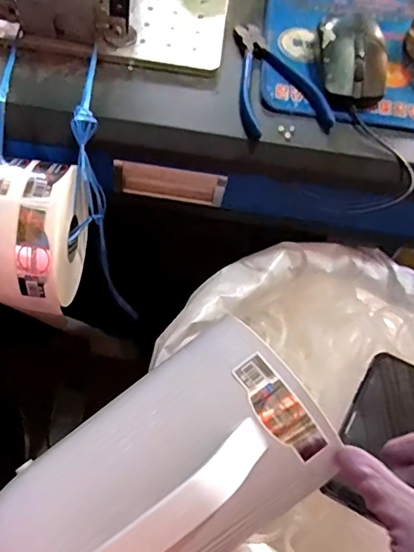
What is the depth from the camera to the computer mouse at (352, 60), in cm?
44.6
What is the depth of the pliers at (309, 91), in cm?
44.4
